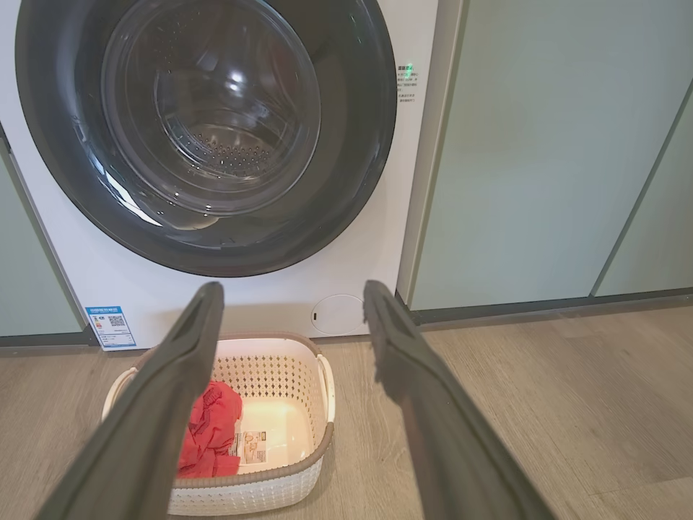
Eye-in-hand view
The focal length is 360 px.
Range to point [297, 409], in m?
0.62 meters.
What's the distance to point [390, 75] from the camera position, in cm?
44 centimeters.
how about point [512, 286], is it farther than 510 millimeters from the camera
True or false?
True.
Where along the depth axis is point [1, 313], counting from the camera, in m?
0.59 meters.
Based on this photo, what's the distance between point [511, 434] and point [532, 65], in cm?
58 centimeters.
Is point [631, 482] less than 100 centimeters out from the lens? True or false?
True.
